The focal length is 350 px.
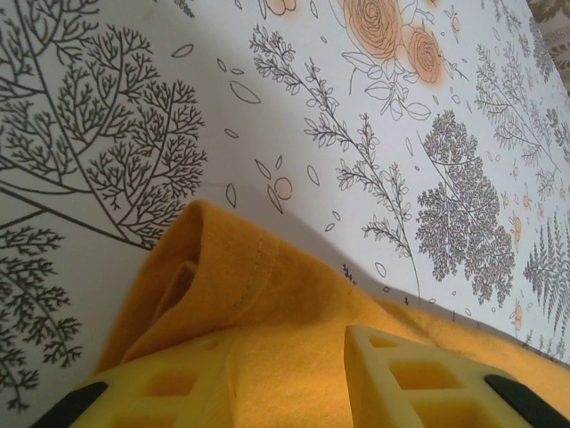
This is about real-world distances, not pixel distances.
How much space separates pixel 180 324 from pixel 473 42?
22.7 cm

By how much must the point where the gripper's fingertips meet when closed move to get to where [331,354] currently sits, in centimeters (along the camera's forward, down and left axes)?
(2.1, 1.2, -1.3)

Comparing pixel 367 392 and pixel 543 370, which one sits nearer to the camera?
pixel 367 392

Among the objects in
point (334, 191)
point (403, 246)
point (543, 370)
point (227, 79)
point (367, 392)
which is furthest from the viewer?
point (543, 370)

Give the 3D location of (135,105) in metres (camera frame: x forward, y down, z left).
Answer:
(0.087, -0.027, 0.038)

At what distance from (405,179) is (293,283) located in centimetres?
8.5

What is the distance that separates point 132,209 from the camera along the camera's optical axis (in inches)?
3.37

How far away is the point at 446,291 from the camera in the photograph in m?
0.177

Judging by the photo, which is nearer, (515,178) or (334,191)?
(334,191)

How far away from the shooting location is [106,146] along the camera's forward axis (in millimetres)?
83

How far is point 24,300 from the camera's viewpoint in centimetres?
7.2

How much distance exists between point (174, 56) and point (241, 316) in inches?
2.86

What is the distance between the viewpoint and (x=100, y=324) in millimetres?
80

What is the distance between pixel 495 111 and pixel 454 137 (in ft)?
0.203

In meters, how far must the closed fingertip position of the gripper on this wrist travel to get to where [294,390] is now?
0.026

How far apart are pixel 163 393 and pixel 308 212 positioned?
70mm

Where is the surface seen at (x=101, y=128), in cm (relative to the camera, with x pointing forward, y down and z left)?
(8.2, -2.0, 4.5)

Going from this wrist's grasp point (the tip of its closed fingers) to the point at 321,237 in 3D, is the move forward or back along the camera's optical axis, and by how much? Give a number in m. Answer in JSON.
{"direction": "forward", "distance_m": 0.031}

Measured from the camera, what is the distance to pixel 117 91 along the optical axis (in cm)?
8.5

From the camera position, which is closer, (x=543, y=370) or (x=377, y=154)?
(x=377, y=154)

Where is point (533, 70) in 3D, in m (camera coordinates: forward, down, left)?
(0.271, -0.113, -0.194)

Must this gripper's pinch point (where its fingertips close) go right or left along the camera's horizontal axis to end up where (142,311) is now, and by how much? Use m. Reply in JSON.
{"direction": "left", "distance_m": 0.038}

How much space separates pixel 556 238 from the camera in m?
0.290

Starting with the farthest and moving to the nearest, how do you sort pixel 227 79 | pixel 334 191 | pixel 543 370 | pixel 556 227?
pixel 556 227 → pixel 543 370 → pixel 334 191 → pixel 227 79

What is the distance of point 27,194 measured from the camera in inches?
2.87

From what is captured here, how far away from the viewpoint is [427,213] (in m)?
0.169

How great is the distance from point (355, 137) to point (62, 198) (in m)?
0.102
